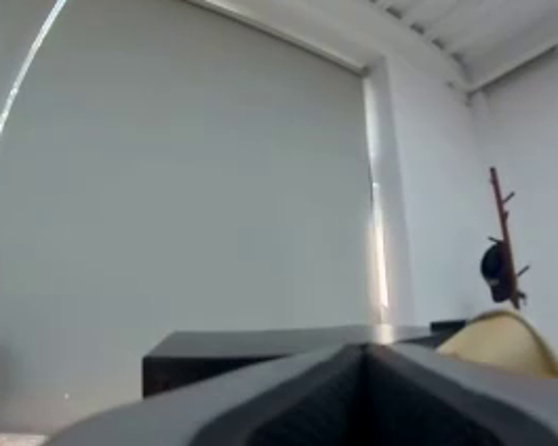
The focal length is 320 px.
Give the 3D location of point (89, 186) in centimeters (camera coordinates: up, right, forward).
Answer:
(11.9, -68.5, 110.0)

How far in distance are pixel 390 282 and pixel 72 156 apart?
1.46m

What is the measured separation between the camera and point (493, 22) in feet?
5.21

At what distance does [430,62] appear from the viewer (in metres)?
1.87

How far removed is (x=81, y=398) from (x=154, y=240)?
594mm

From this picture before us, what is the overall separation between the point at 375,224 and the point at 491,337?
1.53 meters

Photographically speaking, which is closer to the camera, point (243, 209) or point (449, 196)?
point (243, 209)

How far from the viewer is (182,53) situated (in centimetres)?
135.2

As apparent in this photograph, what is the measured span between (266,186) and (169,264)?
523 millimetres

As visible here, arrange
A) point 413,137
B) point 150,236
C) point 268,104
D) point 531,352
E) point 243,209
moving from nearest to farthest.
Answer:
point 531,352 < point 150,236 < point 243,209 < point 268,104 < point 413,137

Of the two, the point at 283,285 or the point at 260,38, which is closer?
the point at 283,285

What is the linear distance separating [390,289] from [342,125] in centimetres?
93.7

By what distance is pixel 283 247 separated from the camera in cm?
138.9

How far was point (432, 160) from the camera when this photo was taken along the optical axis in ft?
5.55

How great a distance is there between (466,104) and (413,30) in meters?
0.75

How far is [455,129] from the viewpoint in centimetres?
190.9

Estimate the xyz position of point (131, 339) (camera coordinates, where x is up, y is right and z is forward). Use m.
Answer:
(-0.402, -0.513, 1.068)

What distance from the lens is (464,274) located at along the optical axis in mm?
1586

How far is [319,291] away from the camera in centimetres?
141.5

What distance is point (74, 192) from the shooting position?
1.07 m

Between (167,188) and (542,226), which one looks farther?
(542,226)

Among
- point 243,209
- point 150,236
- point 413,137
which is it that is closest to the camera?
point 150,236

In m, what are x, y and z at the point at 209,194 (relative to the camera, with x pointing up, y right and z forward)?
(0.112, -0.282, 1.296)
